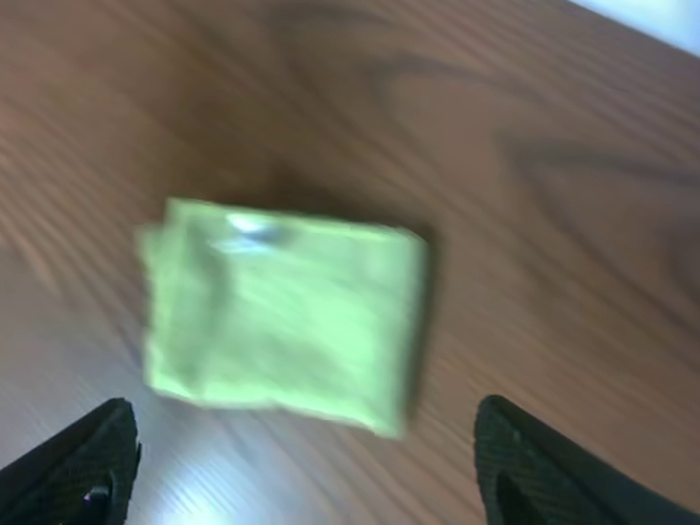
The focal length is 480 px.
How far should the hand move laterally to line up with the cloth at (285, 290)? Left 0.8 cm
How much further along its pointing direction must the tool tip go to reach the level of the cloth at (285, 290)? 15.2 cm
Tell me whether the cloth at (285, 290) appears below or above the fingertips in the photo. Above
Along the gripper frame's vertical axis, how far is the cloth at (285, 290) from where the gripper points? Down 4.9 cm
